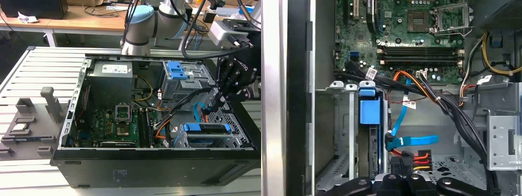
which farther the surface at (498, 117) or the surface at (456, 25) - The surface at (456, 25).
nearer to lens (the surface at (345, 114) / the surface at (383, 118)) - The surface at (383, 118).
distance the disk at (374, 153) to the surface at (498, 117) - 6 inches.
viewer distance to the disk at (374, 153) - 8 inches.
